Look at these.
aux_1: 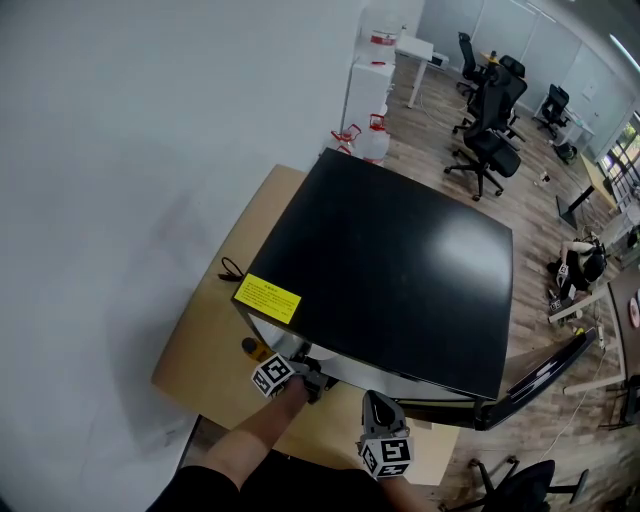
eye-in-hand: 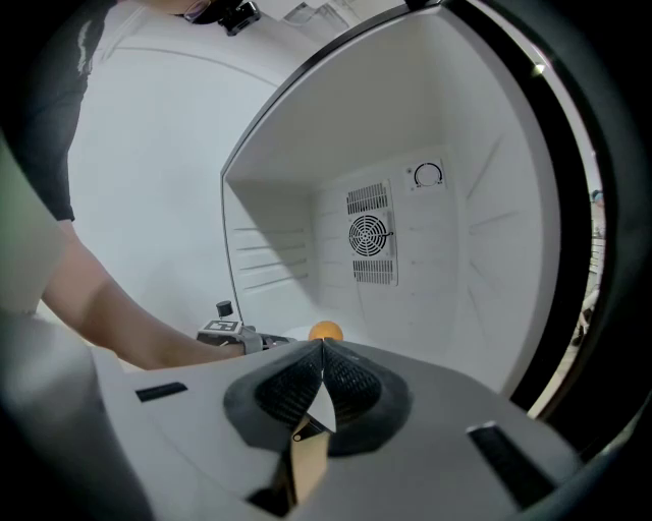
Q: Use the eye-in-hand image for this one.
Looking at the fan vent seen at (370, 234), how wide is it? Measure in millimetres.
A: 78
